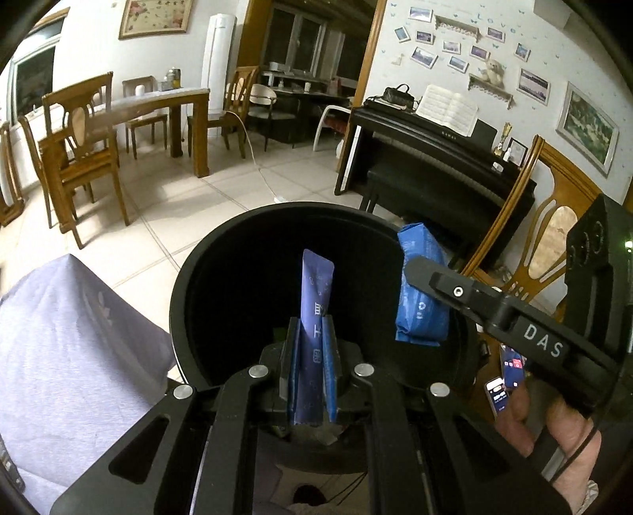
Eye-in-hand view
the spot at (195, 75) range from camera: 2.25 m
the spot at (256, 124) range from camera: 2.60 m
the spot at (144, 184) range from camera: 1.64 m
